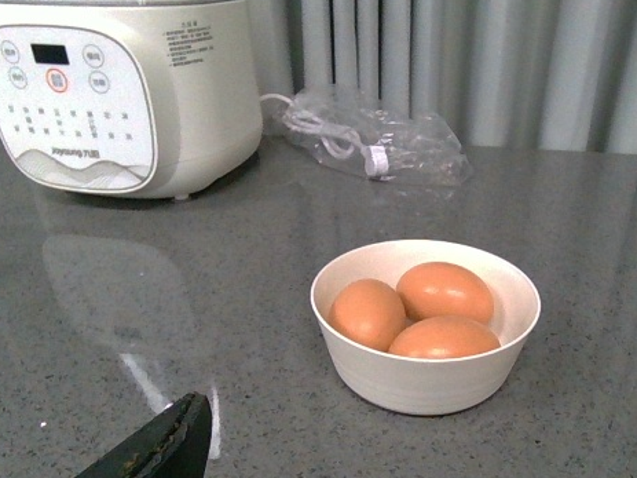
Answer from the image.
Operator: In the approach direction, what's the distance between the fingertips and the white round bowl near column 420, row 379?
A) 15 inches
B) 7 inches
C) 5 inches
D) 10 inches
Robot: C)
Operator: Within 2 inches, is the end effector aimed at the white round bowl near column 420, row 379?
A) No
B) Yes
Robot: A)
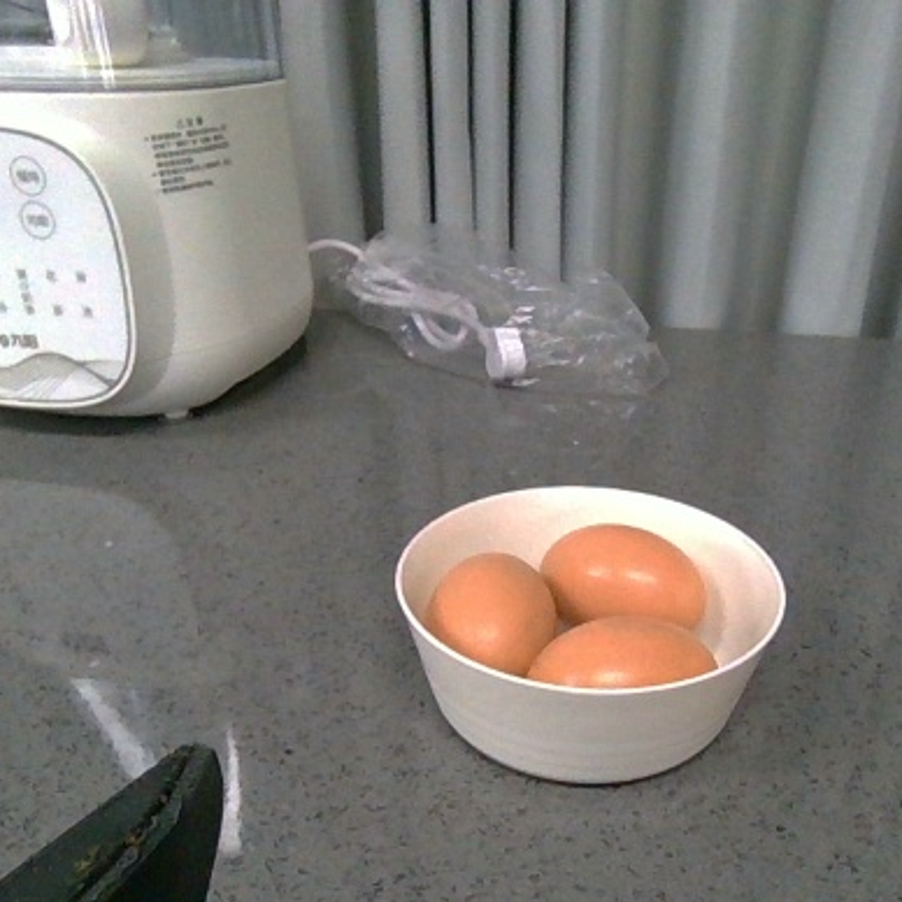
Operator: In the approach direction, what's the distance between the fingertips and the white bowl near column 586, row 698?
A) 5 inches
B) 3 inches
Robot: A)
